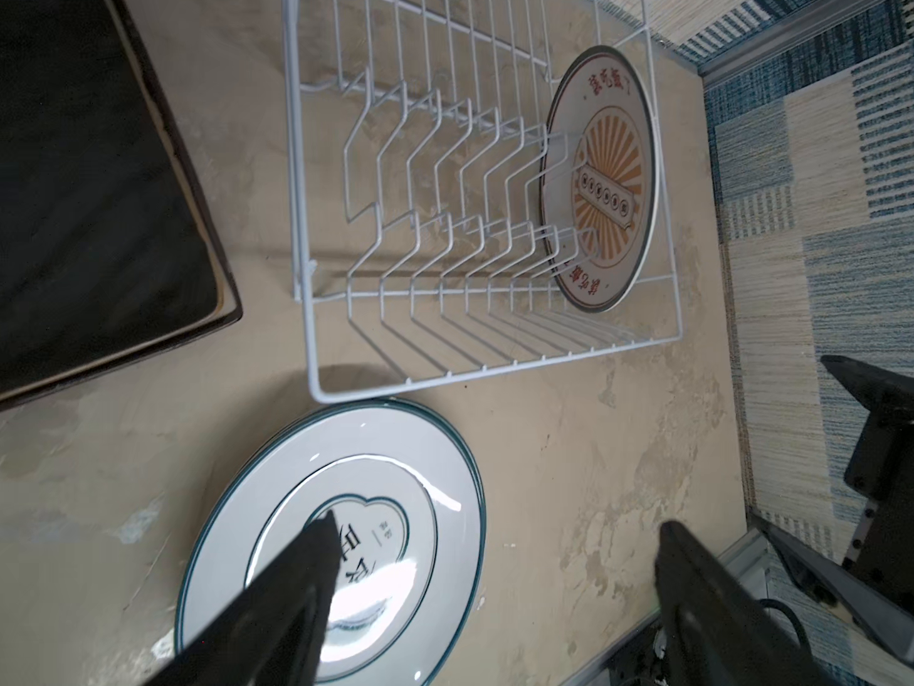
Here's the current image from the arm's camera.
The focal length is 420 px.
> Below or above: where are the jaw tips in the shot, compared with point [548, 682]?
In the shot, the jaw tips are above point [548, 682].
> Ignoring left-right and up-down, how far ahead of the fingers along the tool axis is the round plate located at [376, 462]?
About 172 millimetres along the axis.
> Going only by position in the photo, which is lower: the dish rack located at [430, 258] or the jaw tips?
In the photo, the jaw tips appear lower than the dish rack located at [430, 258].
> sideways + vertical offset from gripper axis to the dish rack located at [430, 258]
Aligning the claw with the dish rack located at [430, 258] in the gripper's frame takes 54 millimetres left and 44 millimetres down.
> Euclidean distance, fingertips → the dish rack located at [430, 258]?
It measures 297 millimetres.
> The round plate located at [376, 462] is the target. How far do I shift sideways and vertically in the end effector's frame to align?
The gripper should go 87 millimetres left and 152 millimetres down.
